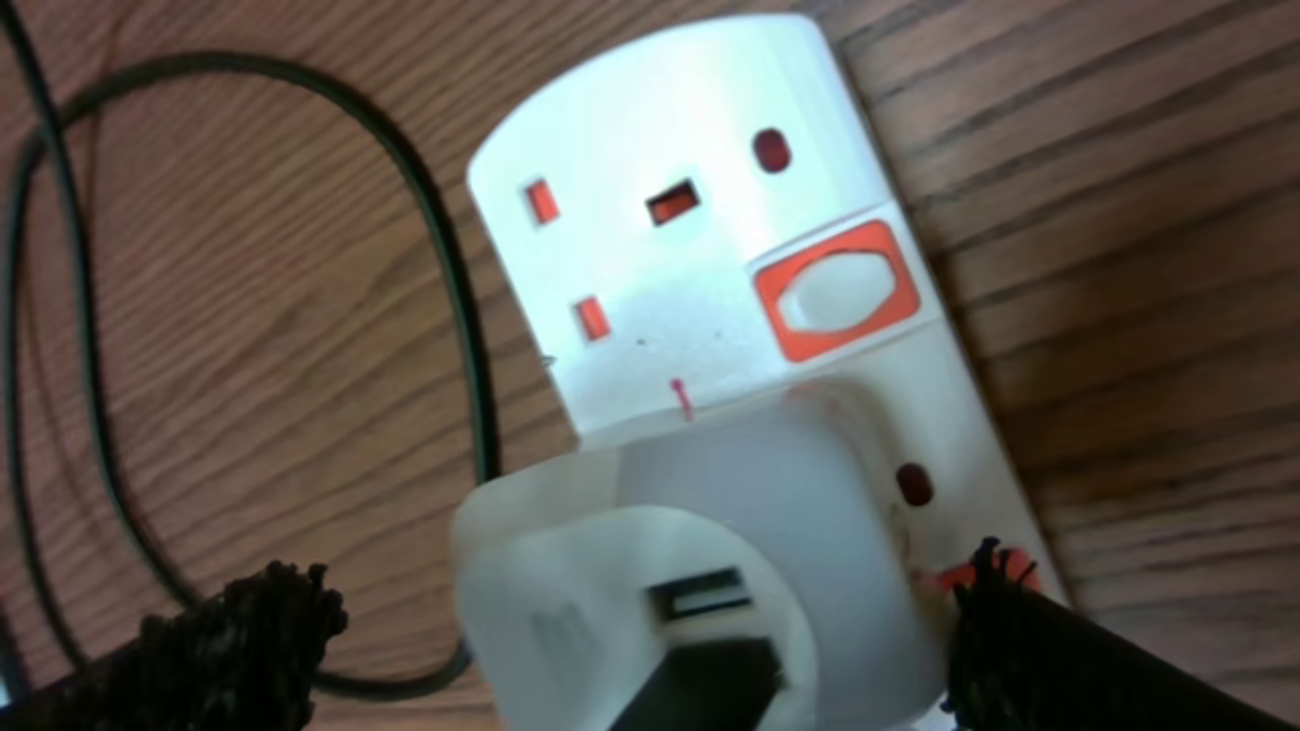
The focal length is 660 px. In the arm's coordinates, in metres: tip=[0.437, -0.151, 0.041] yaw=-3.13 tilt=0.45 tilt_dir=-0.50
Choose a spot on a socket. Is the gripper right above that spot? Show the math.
Socket: pixel (691, 224)
Going straight down, the gripper lands at: (643, 604)
Offset right in the picture ≈ -0.001 m
Offset up in the picture ≈ 0.053 m
Picture right, in the arm's axes = (cos(yaw), sin(yaw)) = (cos(-3.13), sin(-3.13)) = (-1.000, -0.012)
Picture up, in the arm's axes = (-sin(yaw), cos(yaw)) = (0.012, -1.000)
Move = offset right × picture right + offset up × picture up = -0.001 × (-1.000, -0.012) + 0.053 × (0.012, -1.000) = (0.002, -0.053) m
Target = tip + move = (0.437, -0.151) + (0.002, -0.053) = (0.439, -0.204) m
Distance to move = √(0.002² + (-0.053)²) = 0.053 m
Lined up (within 0.02 m)? 0.053 ≥ 0.02, so no
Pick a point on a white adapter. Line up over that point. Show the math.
White adapter: pixel (671, 537)
Going straight down, the gripper lands at: (643, 604)
Offset right in the picture ≈ 0.008 m
Offset up in the picture ≈ 0.017 m
Picture right, in the arm's axes = (cos(yaw), sin(yaw)) = (cos(-3.13), sin(-3.13)) = (-1.000, -0.012)
Picture up, in the arm's axes = (-sin(yaw), cos(yaw)) = (0.012, -1.000)
Move = offset right × picture right + offset up × picture up = 0.008 × (-1.000, -0.012) + 0.017 × (0.012, -1.000) = (-0.008, -0.017) m
Target = tip + move = (0.437, -0.151) + (-0.008, -0.017) = (0.429, -0.168) m
Distance to move = √((-0.008)² + (-0.017)²) = 0.019 m
Lined up already (within 0.02 m)? 0.019 < 0.02, so yes
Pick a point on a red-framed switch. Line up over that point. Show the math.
Red-framed switch: pixel (829, 293)
Going straight down, the gripper lands at: (643, 604)
Offset right in the picture ≈ 0.021 m
Offset up in the picture ≈ 0.044 m
Picture right, in the arm's axes = (cos(yaw), sin(yaw)) = (cos(-3.13), sin(-3.13)) = (-1.000, -0.012)
Picture up, in the arm's axes = (-sin(yaw), cos(yaw)) = (0.012, -1.000)
Move = offset right × picture right + offset up × picture up = 0.021 × (-1.000, -0.012) + 0.044 × (0.012, -1.000) = (-0.020, -0.044) m
Target = tip + move = (0.437, -0.151) + (-0.020, -0.044) = (0.417, -0.195) m
Distance to move = √((-0.020)² + (-0.044)²) = 0.048 m
Lined up already (within 0.02 m)? 0.048 ≥ 0.02, so no
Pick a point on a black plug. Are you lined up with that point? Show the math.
Black plug: pixel (713, 675)
Going straight down, the gripper lands at: (643, 604)
Offset right in the picture ≈ 0.015 m
Offset up in the picture ≈ 0.005 m (measured parallel to the ground, though from here the point appears below the landing spot)
Picture right, in the arm's axes = (cos(yaw), sin(yaw)) = (cos(-3.13), sin(-3.13)) = (-1.000, -0.012)
Picture up, in the arm's axes = (-sin(yaw), cos(yaw)) = (0.012, -1.000)
Move = offset right × picture right + offset up × picture up = 0.015 × (-1.000, -0.012) + 0.005 × (0.012, -1.000) = (-0.015, -0.005) m
Target = tip + move = (0.437, -0.151) + (-0.015, -0.005) = (0.422, -0.156) m
Distance to move = √((-0.015)² + (-0.005)²) = 0.016 m
Lined up (within 0.02 m)? 0.016 < 0.02, so yes
